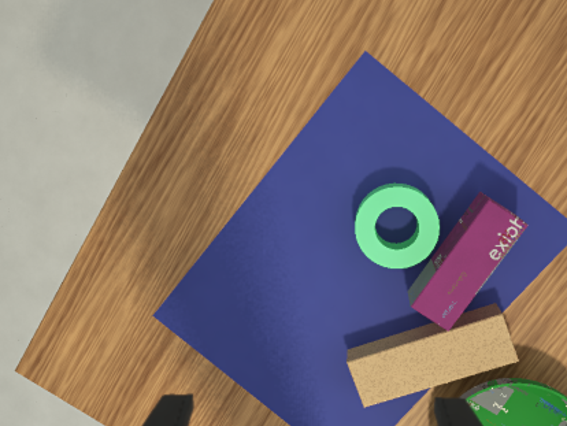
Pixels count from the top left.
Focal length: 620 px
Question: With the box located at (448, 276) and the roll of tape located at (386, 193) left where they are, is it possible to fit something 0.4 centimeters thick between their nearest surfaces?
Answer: yes

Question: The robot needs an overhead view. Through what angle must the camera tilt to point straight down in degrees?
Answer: 13

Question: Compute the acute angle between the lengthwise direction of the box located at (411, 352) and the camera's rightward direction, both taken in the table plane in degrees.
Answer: 21

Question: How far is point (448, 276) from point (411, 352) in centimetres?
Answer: 6.8

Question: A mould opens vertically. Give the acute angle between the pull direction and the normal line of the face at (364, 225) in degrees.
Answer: 0

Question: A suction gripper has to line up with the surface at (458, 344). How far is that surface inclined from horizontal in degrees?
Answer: 0

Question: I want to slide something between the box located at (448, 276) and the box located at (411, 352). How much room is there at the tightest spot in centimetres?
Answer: 0.4

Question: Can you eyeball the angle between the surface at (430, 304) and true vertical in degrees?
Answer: 90

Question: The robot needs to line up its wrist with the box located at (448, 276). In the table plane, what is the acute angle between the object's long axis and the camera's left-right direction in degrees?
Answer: 58

